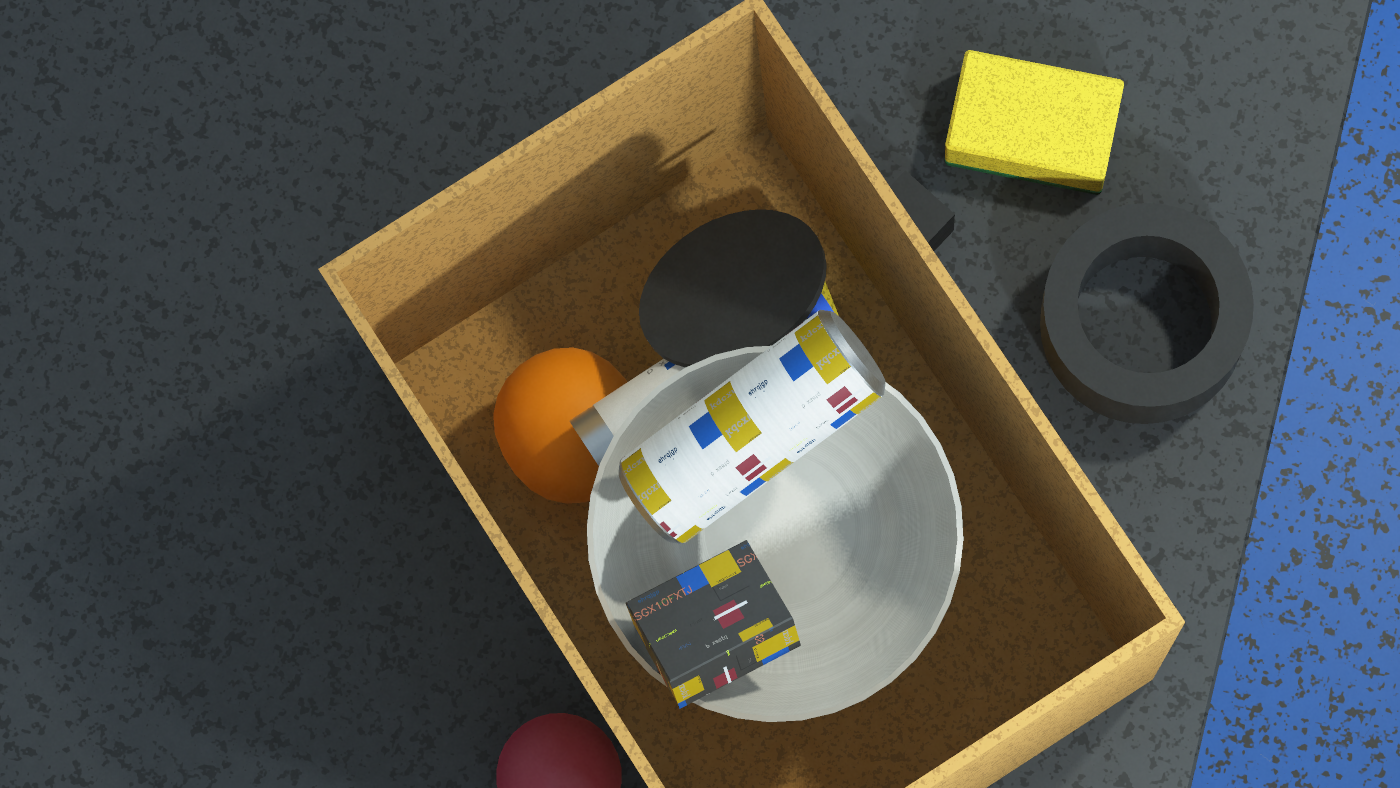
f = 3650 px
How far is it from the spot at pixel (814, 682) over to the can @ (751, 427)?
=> Straight line: 0.15 metres.
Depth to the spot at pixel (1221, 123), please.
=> Approximately 2.03 metres.
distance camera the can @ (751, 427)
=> It's roughly 1.80 metres from the lens.
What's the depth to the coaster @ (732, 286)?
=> Maybe 1.91 metres.
